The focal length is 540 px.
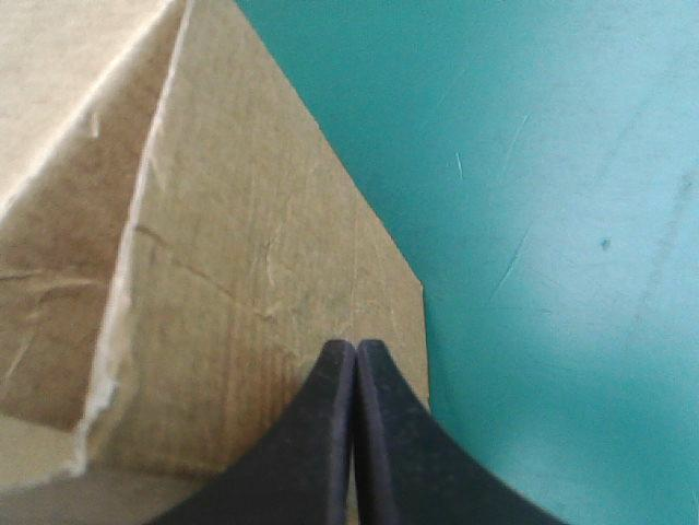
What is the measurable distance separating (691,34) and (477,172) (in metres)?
0.10

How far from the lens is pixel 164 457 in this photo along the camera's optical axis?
80 millimetres

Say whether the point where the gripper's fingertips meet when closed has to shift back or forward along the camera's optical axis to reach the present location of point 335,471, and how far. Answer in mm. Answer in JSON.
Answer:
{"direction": "back", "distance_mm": 51}

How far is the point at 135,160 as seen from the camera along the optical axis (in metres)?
0.09

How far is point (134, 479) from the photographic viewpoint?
0.08m

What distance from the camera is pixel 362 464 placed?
9.9 centimetres

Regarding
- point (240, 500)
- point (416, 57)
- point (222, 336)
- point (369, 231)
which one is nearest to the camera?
point (240, 500)

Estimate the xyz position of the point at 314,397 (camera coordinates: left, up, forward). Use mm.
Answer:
(6, -27, 92)

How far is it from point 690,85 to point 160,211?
229 millimetres

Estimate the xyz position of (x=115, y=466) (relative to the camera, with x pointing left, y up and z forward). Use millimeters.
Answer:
(31, -31, 73)

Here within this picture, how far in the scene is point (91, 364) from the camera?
0.07 meters

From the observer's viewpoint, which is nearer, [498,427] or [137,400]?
[137,400]

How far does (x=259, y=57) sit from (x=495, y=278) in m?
0.16

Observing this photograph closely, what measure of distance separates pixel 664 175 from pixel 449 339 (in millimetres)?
114

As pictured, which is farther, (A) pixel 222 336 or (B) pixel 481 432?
(B) pixel 481 432

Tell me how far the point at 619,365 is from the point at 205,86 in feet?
0.64

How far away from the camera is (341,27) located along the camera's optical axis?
1.021ft

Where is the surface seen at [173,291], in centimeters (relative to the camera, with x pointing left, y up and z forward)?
(2.8, -0.9, 8.7)

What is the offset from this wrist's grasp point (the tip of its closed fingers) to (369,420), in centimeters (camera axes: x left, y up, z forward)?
(-0.2, 0.3, -3.6)

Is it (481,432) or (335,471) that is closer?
(335,471)

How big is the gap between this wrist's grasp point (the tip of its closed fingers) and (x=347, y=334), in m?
0.03

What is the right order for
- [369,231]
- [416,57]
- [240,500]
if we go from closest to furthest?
[240,500] → [369,231] → [416,57]

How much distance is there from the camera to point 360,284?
0.574 feet

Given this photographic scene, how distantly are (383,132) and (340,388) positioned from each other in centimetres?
21.1

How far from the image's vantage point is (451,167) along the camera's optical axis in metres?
0.27

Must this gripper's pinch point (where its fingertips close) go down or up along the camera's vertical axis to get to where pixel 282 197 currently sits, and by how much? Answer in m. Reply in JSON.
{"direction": "up", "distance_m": 0.042}

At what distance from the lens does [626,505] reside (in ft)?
0.68
